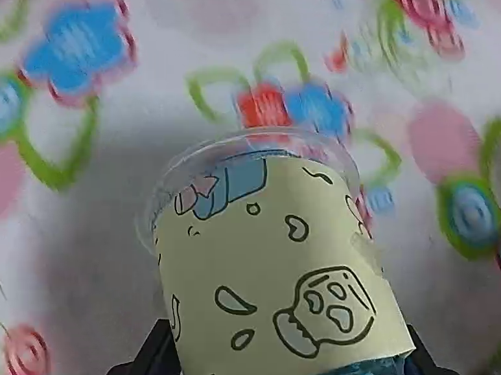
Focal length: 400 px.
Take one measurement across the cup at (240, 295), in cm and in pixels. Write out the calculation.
True size: about 5.8 cm
Edges: (168, 319), (374, 251)
Size in pixels = sqrt((374 - 168)^2 + (319 - 251)^2) = 217 px
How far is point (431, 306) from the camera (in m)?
0.21
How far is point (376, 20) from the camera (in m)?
0.26
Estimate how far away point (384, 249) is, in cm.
21.9
